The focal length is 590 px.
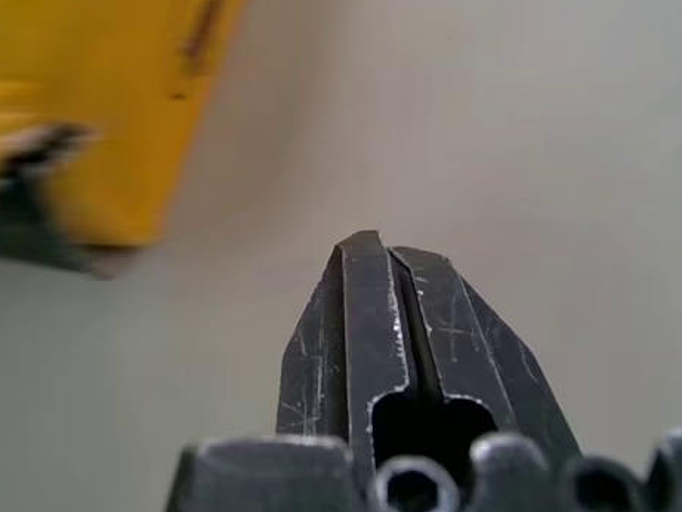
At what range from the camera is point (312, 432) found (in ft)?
0.197

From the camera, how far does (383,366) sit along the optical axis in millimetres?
65

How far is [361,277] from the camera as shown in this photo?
7.6 centimetres

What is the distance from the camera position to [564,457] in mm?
58

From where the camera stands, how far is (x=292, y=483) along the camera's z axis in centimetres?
4.8

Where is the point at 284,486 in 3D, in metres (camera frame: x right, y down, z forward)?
(-0.005, 0.019, 0.048)

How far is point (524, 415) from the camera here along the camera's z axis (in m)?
0.061

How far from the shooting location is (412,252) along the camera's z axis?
8.5cm

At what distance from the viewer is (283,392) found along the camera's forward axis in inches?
2.61

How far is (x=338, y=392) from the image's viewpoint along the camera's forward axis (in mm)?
63
